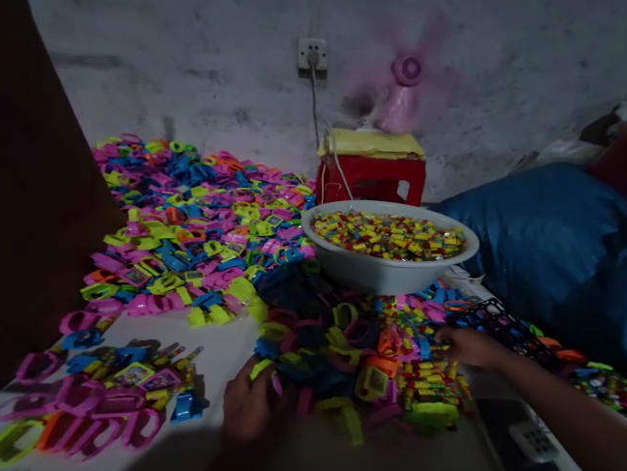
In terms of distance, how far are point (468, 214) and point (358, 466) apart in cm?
72.6

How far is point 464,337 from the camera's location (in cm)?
43.1

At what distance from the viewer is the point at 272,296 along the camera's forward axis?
23.12 inches

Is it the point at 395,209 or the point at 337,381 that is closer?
the point at 337,381

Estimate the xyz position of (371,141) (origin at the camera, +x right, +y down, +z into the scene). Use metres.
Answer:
(0.153, -0.310, 0.839)

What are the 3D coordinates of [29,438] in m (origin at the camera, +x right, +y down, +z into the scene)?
(-0.348, 0.328, 0.347)

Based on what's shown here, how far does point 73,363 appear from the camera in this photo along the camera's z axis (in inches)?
17.38

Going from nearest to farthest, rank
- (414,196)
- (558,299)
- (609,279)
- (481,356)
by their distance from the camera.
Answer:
(481,356), (609,279), (558,299), (414,196)

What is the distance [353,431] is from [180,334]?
364mm

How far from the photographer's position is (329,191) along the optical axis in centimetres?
88.4

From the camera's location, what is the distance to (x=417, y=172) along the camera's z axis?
2.849 ft

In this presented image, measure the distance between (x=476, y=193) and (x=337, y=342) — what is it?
65.3 centimetres

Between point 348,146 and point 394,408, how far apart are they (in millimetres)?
758

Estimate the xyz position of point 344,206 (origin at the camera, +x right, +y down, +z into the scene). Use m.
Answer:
(0.077, -0.085, 0.745)

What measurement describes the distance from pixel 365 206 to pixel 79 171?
1.935 feet

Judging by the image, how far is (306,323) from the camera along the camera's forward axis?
0.52m

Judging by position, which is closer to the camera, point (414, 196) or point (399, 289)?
point (399, 289)

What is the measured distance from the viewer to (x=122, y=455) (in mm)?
322

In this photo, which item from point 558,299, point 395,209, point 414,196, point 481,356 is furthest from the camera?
point 414,196

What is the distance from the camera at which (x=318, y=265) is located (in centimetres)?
64.0

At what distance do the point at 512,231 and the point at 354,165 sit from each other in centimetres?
44.6

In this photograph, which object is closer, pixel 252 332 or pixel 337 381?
pixel 337 381

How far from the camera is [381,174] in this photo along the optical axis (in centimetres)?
86.4
